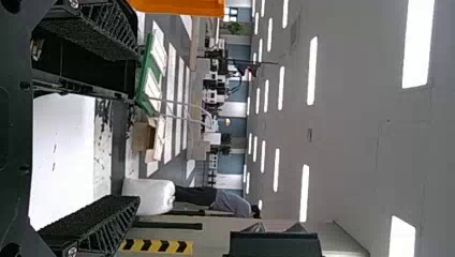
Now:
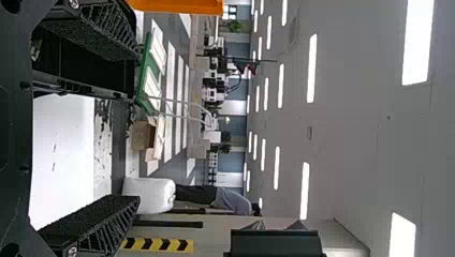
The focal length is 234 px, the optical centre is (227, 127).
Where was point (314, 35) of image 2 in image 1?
[315, 38]
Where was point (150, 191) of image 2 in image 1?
[150, 192]
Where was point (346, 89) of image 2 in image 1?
[346, 91]
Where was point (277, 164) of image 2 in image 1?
[277, 166]
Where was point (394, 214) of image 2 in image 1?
[393, 218]
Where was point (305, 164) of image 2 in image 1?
[305, 166]
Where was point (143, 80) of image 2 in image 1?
[143, 81]
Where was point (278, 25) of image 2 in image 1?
[279, 27]
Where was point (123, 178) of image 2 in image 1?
[123, 179]
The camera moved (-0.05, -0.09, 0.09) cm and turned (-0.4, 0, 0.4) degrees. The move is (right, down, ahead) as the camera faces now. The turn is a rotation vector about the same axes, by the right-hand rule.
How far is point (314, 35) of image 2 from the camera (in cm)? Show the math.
Match in image 1: (315, 38)
Lens distortion: small
With the camera's turn undone = (315, 38) rotated by (0.4, 0, -0.4) degrees = (315, 36)
Parallax in x = 315 - 314 = 1 px, too small to triangulate
Depth ≈ 443.2 cm
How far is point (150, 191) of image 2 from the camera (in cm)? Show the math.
Match in image 1: (150, 192)
Lens distortion: small
With the camera's turn undone = (150, 192) rotated by (0.4, 0, -0.4) degrees = (151, 191)
Parallax in x = 151 - 150 = 1 px, too small to triangulate
Depth ≈ 248.6 cm
